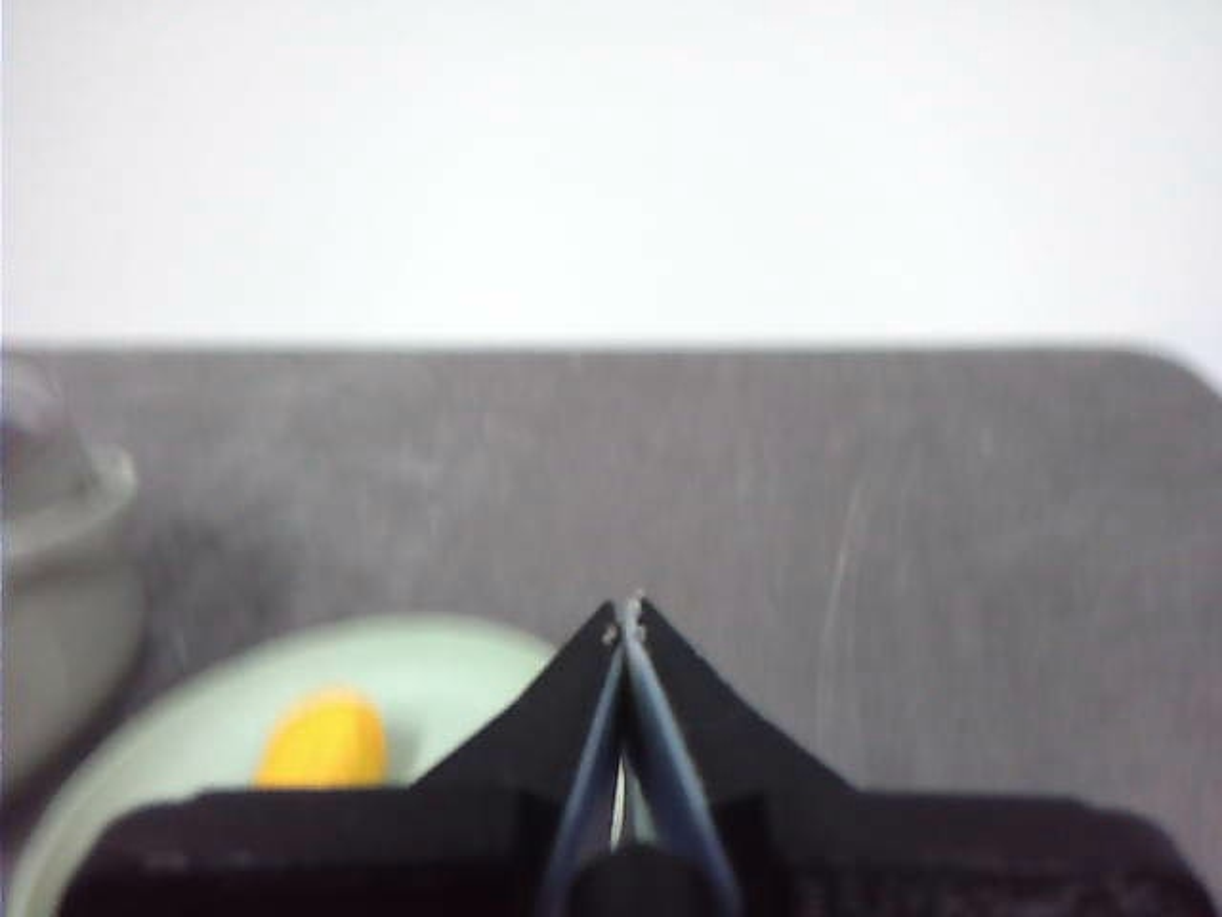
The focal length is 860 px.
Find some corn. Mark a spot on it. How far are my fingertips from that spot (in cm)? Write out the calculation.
Where the fingertips would meet: at (625, 622), depth: about 13.4 cm
Corn: at (327, 740), depth: about 31.5 cm
Forward = object depth - fingertip depth = 31.5 - 13.4 = 18.1 cm
Right of the fingertips: about -10.9 cm
Down from the fingertips: about 7.8 cm
Straight-line distance = sqrt(forward^2 + right^2 + down^2) = sqrt(18.1^2 + (-10.9)^2 + 7.8^2) = 22.5 cm
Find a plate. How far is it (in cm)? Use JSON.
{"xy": [172, 765], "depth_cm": 34.5}
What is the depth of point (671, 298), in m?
0.81
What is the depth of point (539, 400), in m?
0.71
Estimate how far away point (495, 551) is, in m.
0.50
